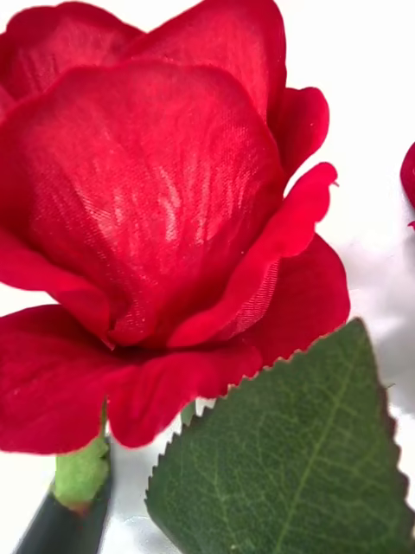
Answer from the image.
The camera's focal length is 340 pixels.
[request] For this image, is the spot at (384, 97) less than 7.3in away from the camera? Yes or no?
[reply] Yes.
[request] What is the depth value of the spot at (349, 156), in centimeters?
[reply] Looks like 11.3cm.
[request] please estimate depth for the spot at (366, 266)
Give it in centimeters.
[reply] 11.1cm, roughly.
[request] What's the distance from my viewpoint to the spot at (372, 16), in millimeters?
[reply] I'd say 116mm.
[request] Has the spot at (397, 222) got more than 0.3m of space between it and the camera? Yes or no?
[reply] No.
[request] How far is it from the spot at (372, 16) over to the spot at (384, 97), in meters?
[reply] That's roughly 0.029m.
